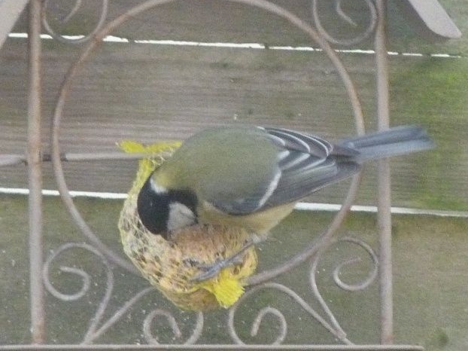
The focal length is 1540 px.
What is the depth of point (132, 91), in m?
0.697
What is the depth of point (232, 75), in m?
0.700
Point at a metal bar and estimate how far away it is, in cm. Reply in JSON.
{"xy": [384, 163], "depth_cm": 65.9}
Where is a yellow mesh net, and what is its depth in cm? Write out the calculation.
Location: (182, 247)
Edges: (120, 143), (229, 306)
Span in pixels = √((229 − 120)² + (306 − 143)²) = 196 px
True span ≈ 8.1 cm
Depth = focal length × true span / span in pixels = 1540 × 8.1 / 196 = 63.6 cm
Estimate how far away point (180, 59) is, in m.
0.699
